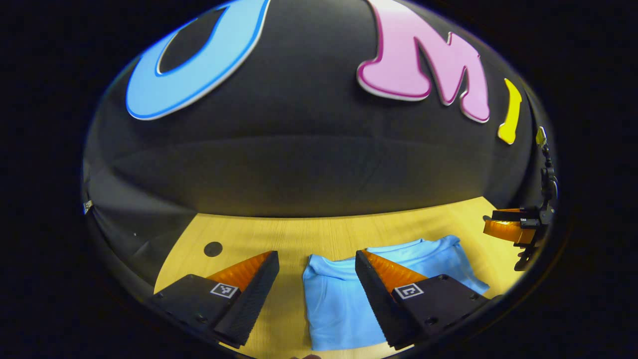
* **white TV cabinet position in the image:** White TV cabinet not found
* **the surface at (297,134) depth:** 7.7 inches
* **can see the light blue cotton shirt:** YES
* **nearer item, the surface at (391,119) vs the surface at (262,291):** The surface at (262,291)
